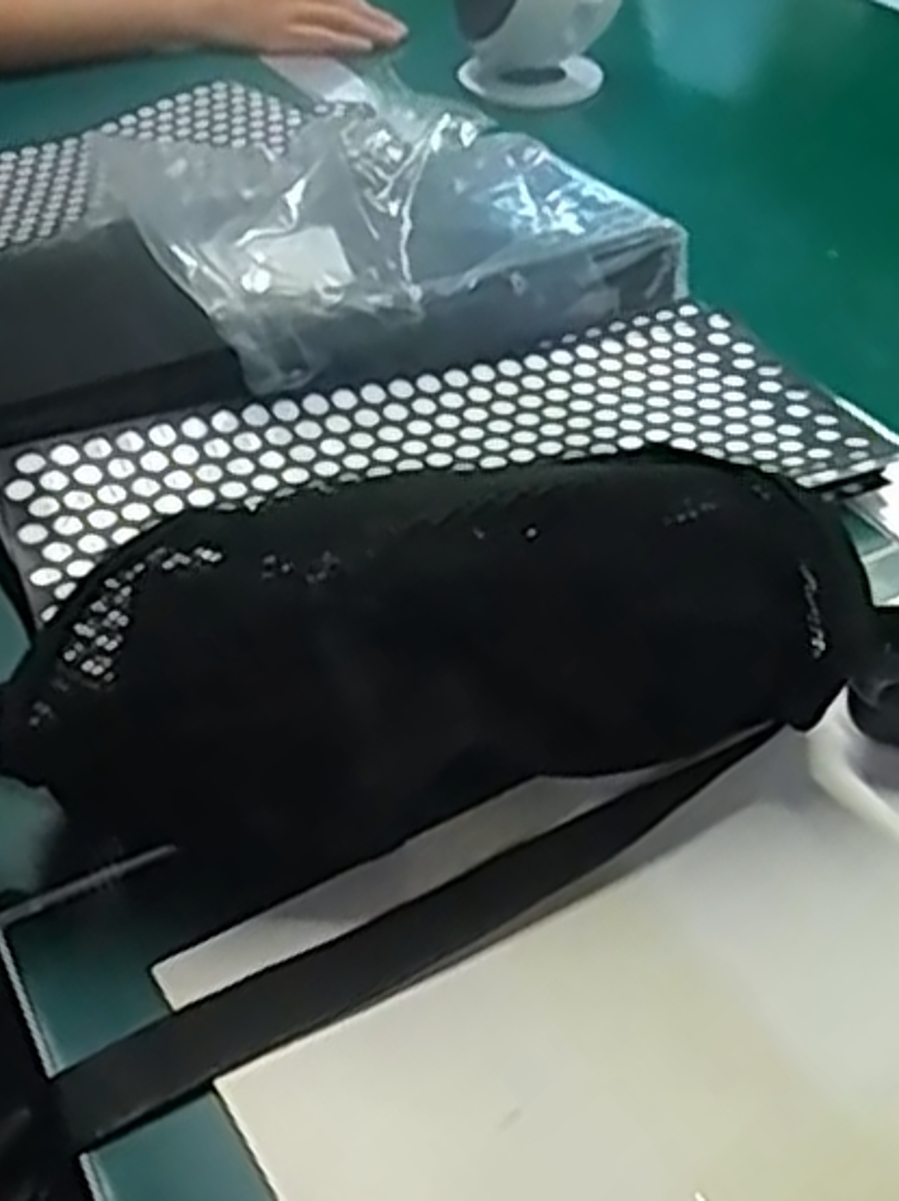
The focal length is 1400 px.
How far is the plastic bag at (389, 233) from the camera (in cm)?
64.9
